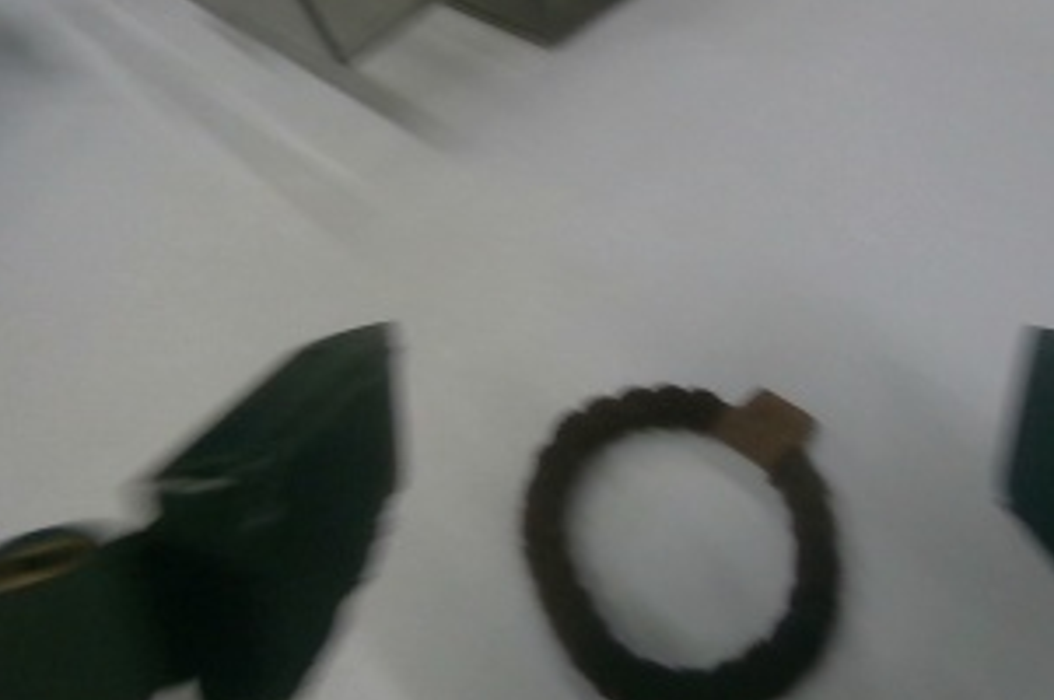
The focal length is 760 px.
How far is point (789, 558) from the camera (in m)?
0.14
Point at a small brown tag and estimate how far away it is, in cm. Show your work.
Pixel: (765, 428)
Edge pixels: (735, 408), (794, 446)
Size in pixels = sqrt((794 - 735)^2 + (446 - 408)^2) = 70 px
Physical size: about 1.4 cm
Depth = focal length * physical size / size in pixels = 760 * 1.4 / 70 = 15.2 cm
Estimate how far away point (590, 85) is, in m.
0.24
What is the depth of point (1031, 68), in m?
0.21
